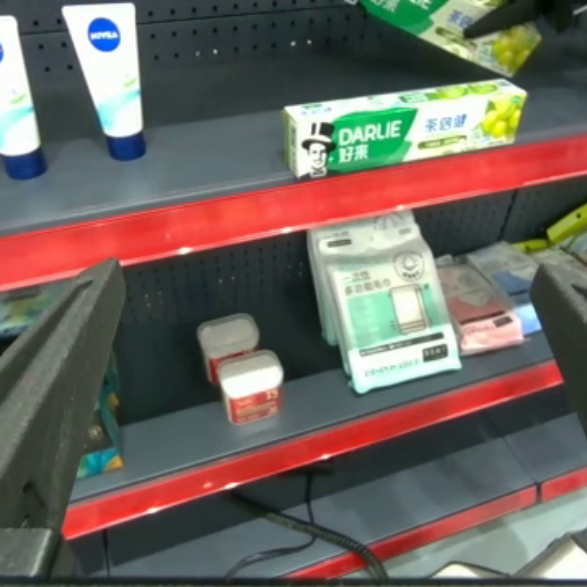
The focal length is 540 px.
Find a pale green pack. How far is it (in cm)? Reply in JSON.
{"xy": [398, 348], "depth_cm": 81.5}
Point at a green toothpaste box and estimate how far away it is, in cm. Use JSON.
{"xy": [377, 131], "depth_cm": 45.7}
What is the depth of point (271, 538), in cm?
104.0
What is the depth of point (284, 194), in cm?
46.4
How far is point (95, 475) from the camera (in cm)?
76.4
